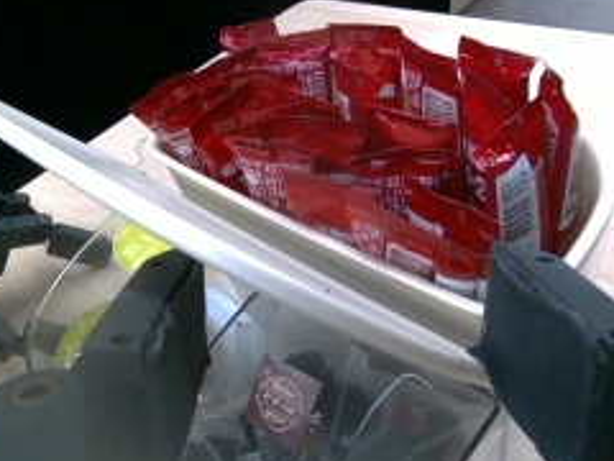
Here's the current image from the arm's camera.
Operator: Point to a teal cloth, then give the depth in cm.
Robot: No teal cloth in view, so I can't say.
Operator: Compute the depth difference, the spot at pixel (280, 177) minus the spot at pixel (433, 454). (Unit: cm) Use a full sentence.
Robot: The range offset of the spot at pixel (280, 177) beyond the spot at pixel (433, 454) is 3.4cm.
Operator: Measure the straight-line distance from the spot at pixel (597, 380) to the red packets seen at (372, 137). (Unit: cm) Use a full sentence.
Robot: Going straight from the spot at pixel (597, 380) to the red packets seen at (372, 137) covers 10.4cm.
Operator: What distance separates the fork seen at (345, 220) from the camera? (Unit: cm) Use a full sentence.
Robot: I can't spot any fork.
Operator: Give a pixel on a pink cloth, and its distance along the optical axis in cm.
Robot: This photo doesn't show any pink cloth.
